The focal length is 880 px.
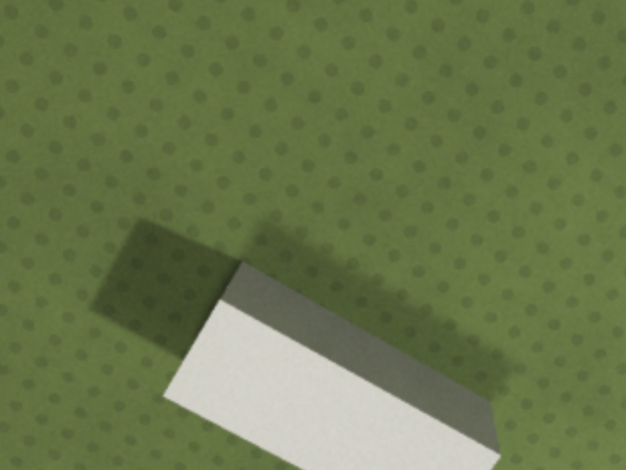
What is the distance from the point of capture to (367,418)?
227 millimetres

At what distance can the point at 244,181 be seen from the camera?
246 millimetres

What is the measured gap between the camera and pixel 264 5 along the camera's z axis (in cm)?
23.2

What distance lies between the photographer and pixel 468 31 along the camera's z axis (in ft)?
0.749

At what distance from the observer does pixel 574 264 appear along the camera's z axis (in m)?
0.242

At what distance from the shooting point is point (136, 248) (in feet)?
0.834
